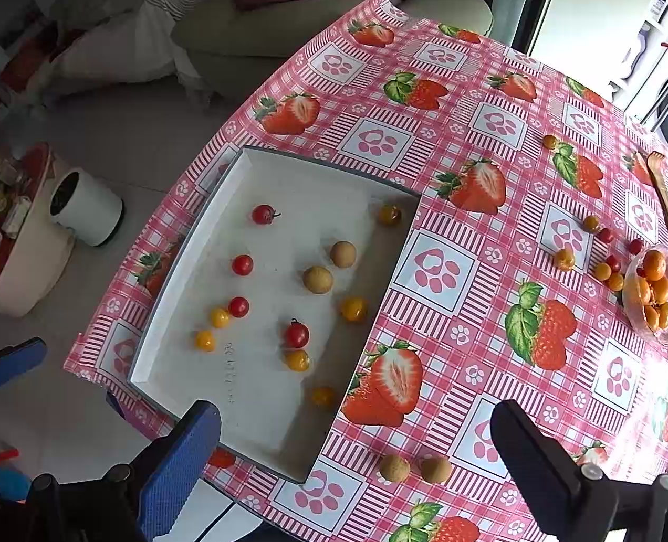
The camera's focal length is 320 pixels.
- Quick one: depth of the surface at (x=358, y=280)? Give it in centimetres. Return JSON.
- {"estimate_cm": 30.8}
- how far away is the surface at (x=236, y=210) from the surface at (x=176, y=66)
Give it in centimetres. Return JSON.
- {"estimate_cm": 116.0}
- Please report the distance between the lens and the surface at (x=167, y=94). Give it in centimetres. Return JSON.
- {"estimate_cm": 133.2}
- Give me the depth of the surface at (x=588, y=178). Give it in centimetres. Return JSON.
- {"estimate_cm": 32.6}
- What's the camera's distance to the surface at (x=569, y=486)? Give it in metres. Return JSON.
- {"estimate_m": 0.052}
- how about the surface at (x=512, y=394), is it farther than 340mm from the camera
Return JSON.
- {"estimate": false}
